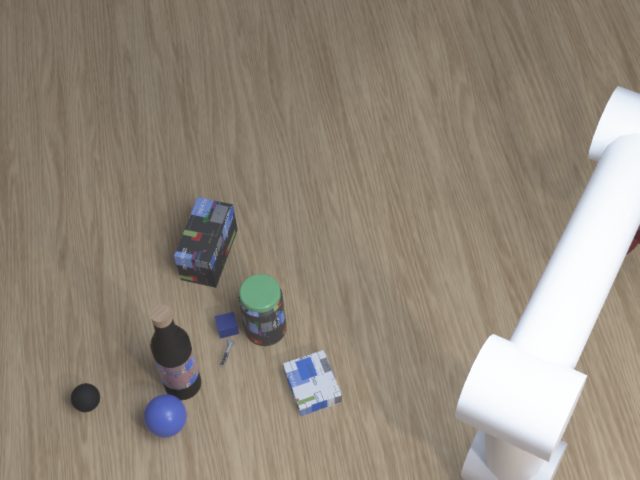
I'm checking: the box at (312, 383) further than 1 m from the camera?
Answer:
yes
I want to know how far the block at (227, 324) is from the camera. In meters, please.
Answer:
1.86 m
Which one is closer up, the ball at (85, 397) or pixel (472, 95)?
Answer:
the ball at (85, 397)
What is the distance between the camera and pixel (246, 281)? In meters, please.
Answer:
1.79 m
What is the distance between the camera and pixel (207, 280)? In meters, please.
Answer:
1.92 m
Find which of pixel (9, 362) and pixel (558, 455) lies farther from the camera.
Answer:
pixel (9, 362)
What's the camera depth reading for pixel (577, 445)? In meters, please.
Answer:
1.75 m
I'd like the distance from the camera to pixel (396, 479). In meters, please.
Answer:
1.74 m
